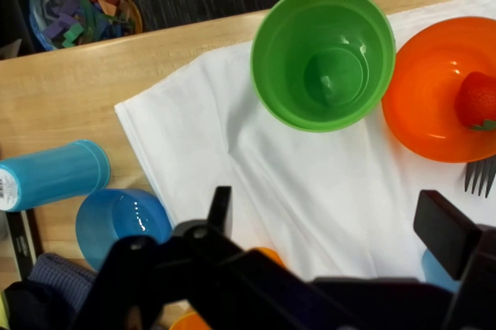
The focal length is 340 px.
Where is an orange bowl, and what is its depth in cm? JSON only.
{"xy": [465, 45], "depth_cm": 29.6}
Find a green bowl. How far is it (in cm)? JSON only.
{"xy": [324, 52], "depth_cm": 34.2}
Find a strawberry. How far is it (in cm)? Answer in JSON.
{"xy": [485, 100], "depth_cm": 27.8}
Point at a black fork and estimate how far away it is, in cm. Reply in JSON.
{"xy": [481, 168], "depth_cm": 32.4}
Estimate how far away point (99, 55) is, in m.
0.411
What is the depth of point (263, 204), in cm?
38.1
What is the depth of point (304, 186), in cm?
37.1
